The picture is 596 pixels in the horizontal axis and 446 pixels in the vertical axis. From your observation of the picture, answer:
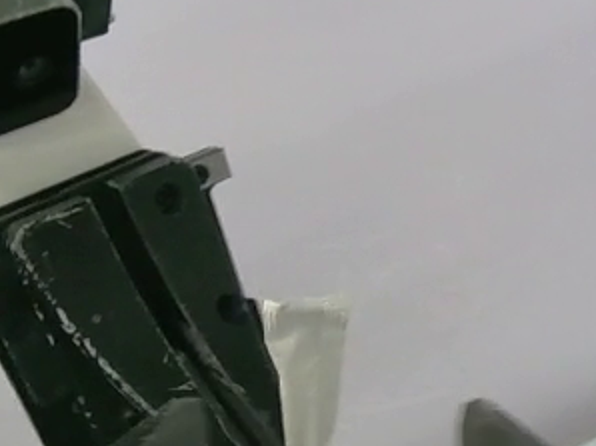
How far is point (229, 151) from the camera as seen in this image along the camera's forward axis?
71.2cm

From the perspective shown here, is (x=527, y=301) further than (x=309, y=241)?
Yes

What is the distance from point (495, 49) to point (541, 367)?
0.352 metres

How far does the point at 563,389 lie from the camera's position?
34.30 inches

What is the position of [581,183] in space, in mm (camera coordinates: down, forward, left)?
(-41, 801, -291)

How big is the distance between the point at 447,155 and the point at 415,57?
0.098m

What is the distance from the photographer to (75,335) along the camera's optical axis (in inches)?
7.54

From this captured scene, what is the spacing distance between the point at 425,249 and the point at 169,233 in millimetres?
600

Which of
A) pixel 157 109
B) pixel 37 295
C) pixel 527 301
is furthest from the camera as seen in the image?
pixel 527 301

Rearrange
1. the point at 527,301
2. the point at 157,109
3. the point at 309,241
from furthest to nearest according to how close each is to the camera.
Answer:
1. the point at 527,301
2. the point at 309,241
3. the point at 157,109

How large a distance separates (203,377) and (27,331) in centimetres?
4.7

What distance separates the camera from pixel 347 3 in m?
0.700

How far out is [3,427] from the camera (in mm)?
717

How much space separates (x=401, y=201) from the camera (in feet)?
2.504

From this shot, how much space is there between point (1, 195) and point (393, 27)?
21.98 inches

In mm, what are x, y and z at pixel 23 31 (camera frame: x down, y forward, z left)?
(-44, 192, 64)

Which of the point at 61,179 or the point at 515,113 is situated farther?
the point at 515,113

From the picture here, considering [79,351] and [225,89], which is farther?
[225,89]

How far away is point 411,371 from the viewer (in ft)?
2.687

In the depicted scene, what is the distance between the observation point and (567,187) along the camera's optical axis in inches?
31.46

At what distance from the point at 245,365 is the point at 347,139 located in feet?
1.805

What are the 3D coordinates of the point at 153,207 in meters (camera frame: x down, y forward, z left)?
(-0.004, 0.205, 0.037)

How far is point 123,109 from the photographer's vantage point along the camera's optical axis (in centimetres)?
68.1
